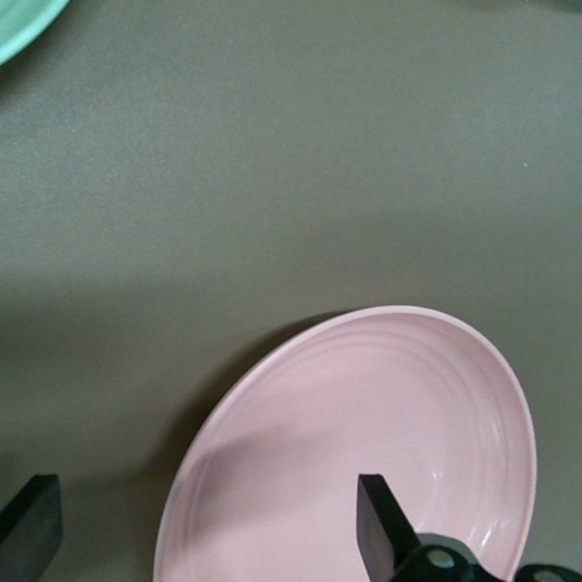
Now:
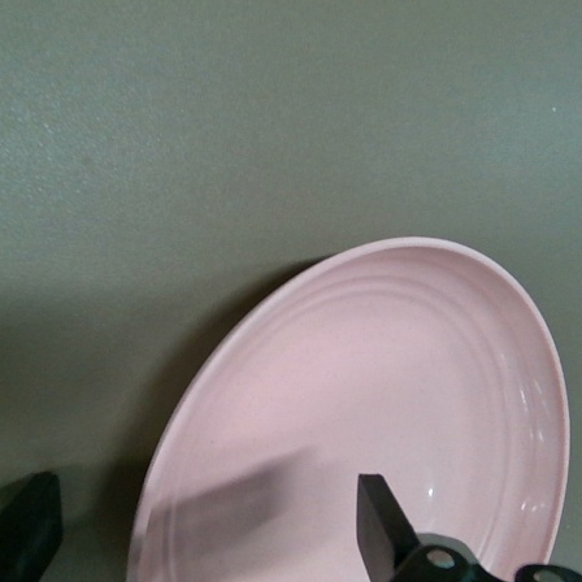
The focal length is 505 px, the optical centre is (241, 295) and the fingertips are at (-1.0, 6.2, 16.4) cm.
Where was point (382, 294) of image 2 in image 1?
[378, 345]
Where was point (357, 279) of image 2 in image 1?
[356, 336]
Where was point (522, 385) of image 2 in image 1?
[495, 418]
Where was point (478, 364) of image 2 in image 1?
[458, 401]
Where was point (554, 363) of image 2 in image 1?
[522, 405]
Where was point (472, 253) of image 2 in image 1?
[453, 321]
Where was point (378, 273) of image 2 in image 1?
[374, 329]
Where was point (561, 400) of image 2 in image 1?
[529, 435]
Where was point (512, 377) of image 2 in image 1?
[486, 410]
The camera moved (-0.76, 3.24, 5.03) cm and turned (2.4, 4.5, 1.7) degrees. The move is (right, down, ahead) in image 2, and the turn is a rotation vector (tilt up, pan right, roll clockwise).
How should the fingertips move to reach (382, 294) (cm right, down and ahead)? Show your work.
In image 1: (378, 345)
Lens distortion: small
Without the rotation = (378, 345) rotated by (-2.4, -4.5, -1.7) degrees = (338, 362)
Disparity in y = 362 - 294 = 68 px
Pixels from centre = 362 - 295 = 67 px
Depth = (focal length * move down - pixels from centre * move ahead) / disparity = (505 * 3.24 - 67 * 5.03) / 68 = (1636.2 - 337.01) / 68 = 1299.19 / 68 = 19.1 cm
Right of the camera = (x - centre x) * depth / focal length = (382 - 241) * 19.1 / 505 = 5.3 cm
Down from the camera = (y - centre y) * depth / focal length = (294 - 295) * 19.1 / 505 = 0.0 cm
From the fingertips = (right, down, depth) - fingertips = (5.3, 0.0, 19.1) - (-1.0, 6.2, 16.4) = (6.3, -6.2, 2.7) cm
Would the fingertips close on that exact spot? no
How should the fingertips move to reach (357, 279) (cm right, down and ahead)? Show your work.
In image 1: (356, 336)
Lens distortion: small
Without the rotation = (356, 336) rotated by (-2.4, -4.5, -1.7) degrees = (317, 354)
Disparity in y = 354 - 279 = 75 px
Pixels from centre = 354 - 295 = 59 px
Depth = (focal length * move down - pixels from centre * move ahead) / disparity = (505 * 3.24 - 59 * 5.03) / 75 = (1636.2 - 296.77) / 75 = 1339.43 / 75 = 17.9 cm
Right of the camera = (x - centre x) * depth / focal length = (357 - 241) * 17.9 / 505 = 4.1 cm
Down from the camera = (y - centre y) * depth / focal length = (279 - 295) * 17.9 / 505 = -0.6 cm
From the fingertips = (right, down, depth) - fingertips = (4.1, -0.6, 17.9) - (-1.0, 6.2, 16.4) = (5.1, -6.8, 1.5) cm
Would the fingertips close on that exact spot? no
